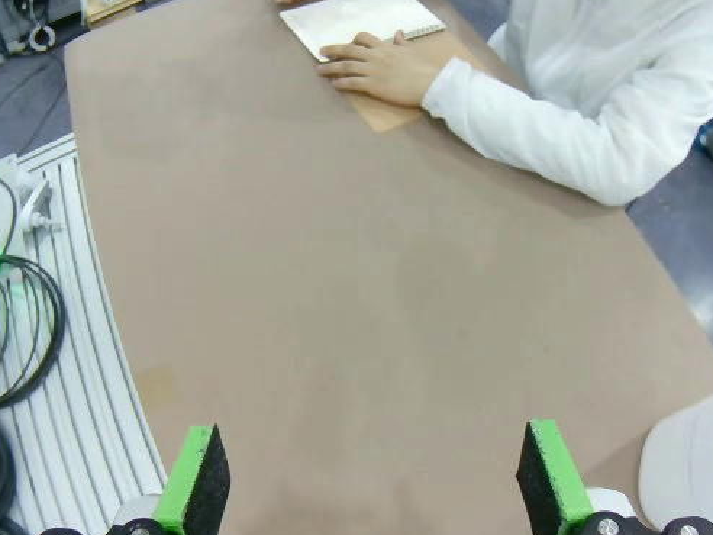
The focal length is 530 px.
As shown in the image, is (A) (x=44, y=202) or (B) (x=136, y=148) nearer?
(B) (x=136, y=148)

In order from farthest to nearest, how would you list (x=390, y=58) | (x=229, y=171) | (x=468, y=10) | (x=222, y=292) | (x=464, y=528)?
(x=468, y=10)
(x=390, y=58)
(x=229, y=171)
(x=222, y=292)
(x=464, y=528)

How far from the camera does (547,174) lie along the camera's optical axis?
23.18 inches

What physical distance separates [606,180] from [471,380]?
0.28 m

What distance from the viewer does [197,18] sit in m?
0.73

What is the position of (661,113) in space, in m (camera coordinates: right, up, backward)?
(0.352, 0.183, -0.523)

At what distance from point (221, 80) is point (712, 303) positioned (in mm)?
1790

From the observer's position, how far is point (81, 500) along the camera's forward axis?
53.9cm

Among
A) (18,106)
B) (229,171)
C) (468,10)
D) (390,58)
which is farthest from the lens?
(468,10)

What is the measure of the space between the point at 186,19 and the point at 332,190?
1.329 ft

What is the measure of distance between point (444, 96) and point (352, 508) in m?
0.46

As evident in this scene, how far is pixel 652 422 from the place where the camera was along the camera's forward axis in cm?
48.1

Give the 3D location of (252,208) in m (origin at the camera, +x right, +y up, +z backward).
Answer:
(-0.114, 0.066, -0.572)

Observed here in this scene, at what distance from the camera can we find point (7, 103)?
5.856ft

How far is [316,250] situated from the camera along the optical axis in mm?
552

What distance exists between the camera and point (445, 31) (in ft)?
2.41

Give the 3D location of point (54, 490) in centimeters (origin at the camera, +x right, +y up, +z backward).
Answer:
(-38.2, -27.3, -54.1)

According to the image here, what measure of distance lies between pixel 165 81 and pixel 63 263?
0.29 m

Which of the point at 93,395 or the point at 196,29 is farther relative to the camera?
the point at 196,29

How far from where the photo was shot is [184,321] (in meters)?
0.51

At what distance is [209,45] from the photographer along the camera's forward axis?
69.7 centimetres

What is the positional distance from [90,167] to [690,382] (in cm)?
75.7
